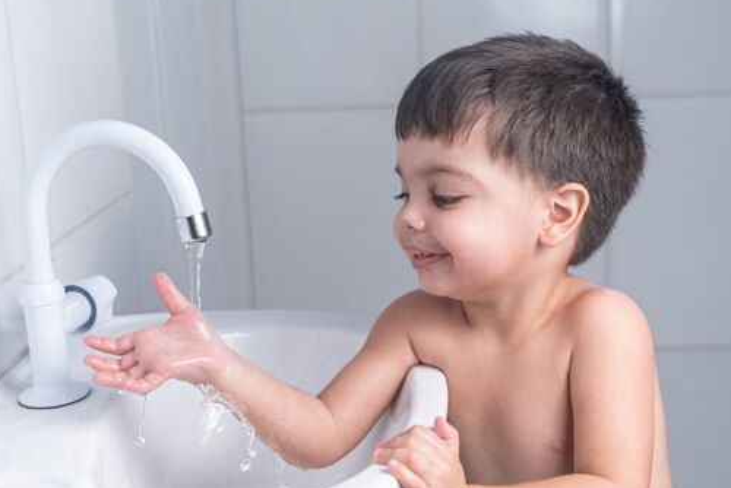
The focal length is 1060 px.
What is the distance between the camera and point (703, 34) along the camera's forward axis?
1448 millimetres

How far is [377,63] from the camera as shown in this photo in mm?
1479

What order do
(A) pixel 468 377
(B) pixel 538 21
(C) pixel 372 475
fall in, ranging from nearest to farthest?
(C) pixel 372 475 → (A) pixel 468 377 → (B) pixel 538 21

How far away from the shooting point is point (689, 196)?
4.94 ft

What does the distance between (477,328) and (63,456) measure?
0.45 metres

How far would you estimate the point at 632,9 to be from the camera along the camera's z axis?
144cm

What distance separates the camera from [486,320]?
3.38 ft

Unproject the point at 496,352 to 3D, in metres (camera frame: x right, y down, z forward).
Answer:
(0.13, 0.10, 1.02)

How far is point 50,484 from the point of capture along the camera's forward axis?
2.24 feet

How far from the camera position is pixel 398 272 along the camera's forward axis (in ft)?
5.14

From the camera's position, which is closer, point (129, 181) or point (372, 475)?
point (372, 475)

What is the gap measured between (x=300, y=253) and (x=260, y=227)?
0.23 ft

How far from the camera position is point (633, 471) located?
2.94 ft

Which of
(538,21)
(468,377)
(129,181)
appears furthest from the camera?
(538,21)

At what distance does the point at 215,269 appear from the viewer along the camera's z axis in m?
1.57

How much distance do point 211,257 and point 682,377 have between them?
719 millimetres

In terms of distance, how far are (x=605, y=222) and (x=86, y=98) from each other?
53 centimetres

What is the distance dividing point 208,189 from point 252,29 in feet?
0.77

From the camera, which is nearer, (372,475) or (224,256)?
(372,475)

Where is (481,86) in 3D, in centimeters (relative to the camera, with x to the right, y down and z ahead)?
(10, -14, 92)

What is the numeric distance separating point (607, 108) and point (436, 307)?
253 millimetres

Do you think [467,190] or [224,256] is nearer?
[467,190]

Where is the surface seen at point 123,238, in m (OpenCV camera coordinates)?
(-0.27, -0.01, 1.18)
